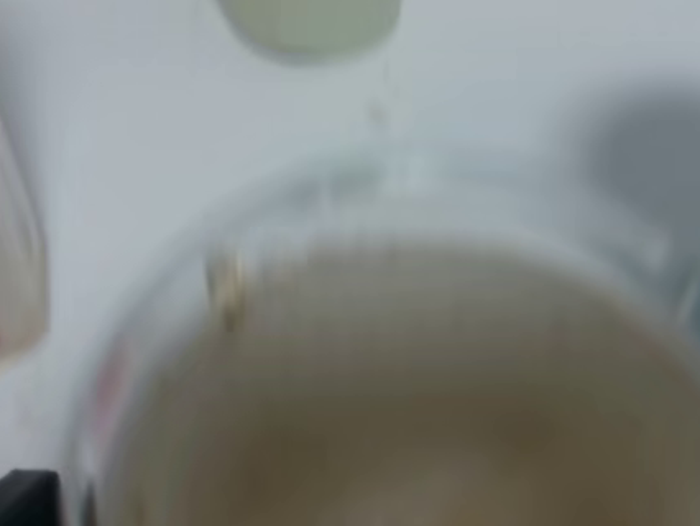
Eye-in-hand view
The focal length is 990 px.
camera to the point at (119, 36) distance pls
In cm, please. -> 32.1
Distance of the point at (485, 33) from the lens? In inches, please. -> 12.9
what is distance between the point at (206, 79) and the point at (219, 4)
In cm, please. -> 3.9
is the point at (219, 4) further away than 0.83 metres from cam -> No
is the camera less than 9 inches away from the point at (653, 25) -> No
